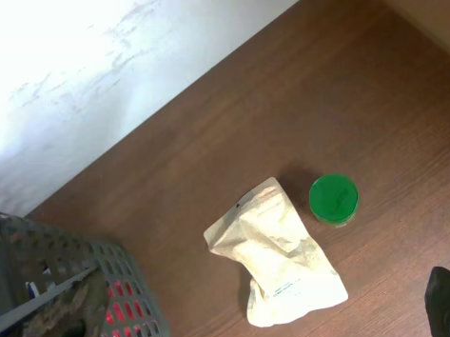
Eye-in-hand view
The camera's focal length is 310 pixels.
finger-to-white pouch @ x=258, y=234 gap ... 382 millimetres
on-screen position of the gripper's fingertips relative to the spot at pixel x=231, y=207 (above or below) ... below
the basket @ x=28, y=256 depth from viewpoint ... 319 millimetres
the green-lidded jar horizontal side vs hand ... right
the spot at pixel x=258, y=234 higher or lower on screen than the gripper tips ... higher
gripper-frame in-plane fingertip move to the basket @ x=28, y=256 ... left by 253 millimetres / down by 143 millimetres
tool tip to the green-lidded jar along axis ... 294 millimetres
